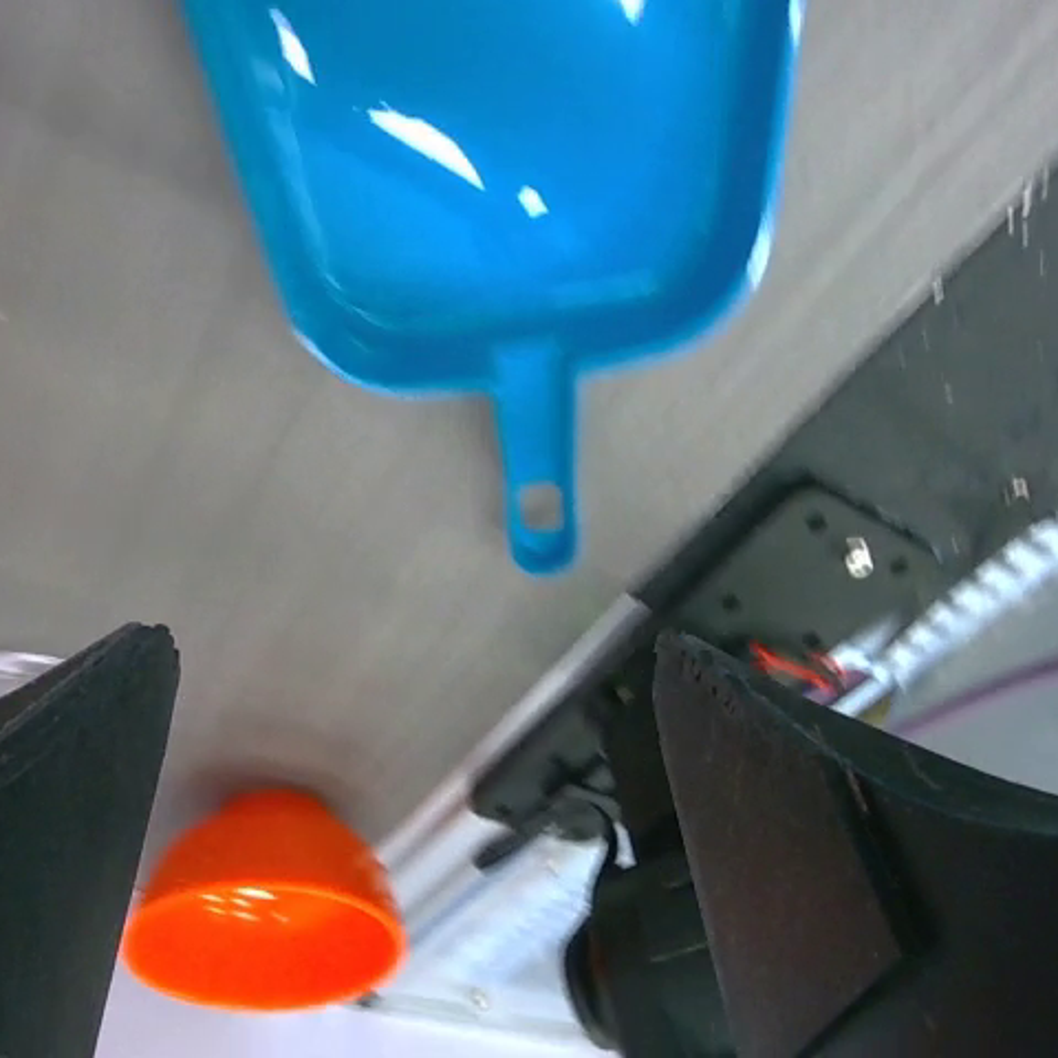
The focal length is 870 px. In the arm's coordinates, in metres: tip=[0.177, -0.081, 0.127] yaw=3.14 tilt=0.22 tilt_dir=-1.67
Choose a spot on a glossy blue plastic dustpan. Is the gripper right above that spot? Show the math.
Glossy blue plastic dustpan: pixel (512, 197)
Going straight down, the gripper lands at: (409, 379)
Error right in the picture ≈ 0.026 m
Error up in the picture ≈ 0.042 m
Picture right, in the arm's axes = (cos(yaw), sin(yaw)) = (cos(3.14), sin(3.14)) = (-1.000, 0.002)
Picture up, in the arm's axes = (-sin(yaw), cos(yaw)) = (-0.002, -1.000)
Move = error right * picture right + error up * picture up = 0.026 * (-1.000, 0.002) + 0.042 * (-0.002, -1.000) = (-0.026, -0.042) m
New position = tip + move = (0.177, -0.081) + (-0.026, -0.042) = (0.151, -0.123) m
Length of the move = sqrt((-0.026)^2 + (-0.042)^2) = 0.049 m
Lined up (within 0.02 m)? 0.049 >= 0.02, so no
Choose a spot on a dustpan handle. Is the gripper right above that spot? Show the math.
Dustpan handle: pixel (532, 373)
Going straight down, the gripper lands at: (409, 379)
Error right in the picture ≈ 0.033 m
Error up in the picture ≈ 0.000 m
Picture right, in the arm's axes = (cos(yaw), sin(yaw)) = (cos(3.14), sin(3.14)) = (-1.000, 0.002)
Picture up, in the arm's axes = (-sin(yaw), cos(yaw)) = (-0.002, -1.000)
Move = error right * picture right + error up * picture up = 0.033 * (-1.000, 0.002) + 0.000 * (-0.002, -1.000) = (-0.033, 0.000) m
New position = tip + move = (0.177, -0.081) + (-0.033, 0.000) = (0.144, -0.081) m
Length of the move = sqrt((-0.033)^2 + 0.000^2) = 0.033 m
Lined up (within 0.02 m)? 0.033 >= 0.02, so no
